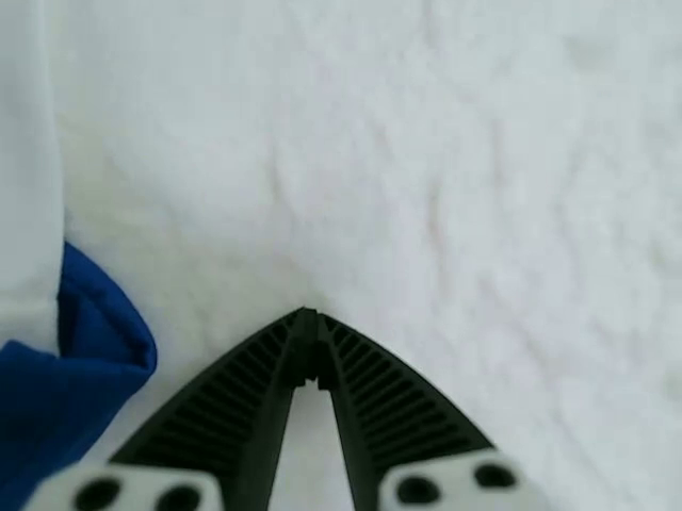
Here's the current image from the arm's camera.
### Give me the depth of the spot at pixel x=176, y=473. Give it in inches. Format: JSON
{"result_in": 3.0}

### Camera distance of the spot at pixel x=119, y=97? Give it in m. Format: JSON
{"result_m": 0.118}

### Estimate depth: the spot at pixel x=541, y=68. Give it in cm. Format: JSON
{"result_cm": 11.5}

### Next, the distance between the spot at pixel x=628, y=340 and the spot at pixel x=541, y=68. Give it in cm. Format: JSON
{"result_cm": 7.1}

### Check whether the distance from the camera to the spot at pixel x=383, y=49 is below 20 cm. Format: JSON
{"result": true}

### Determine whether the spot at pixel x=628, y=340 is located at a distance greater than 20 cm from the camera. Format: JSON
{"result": false}

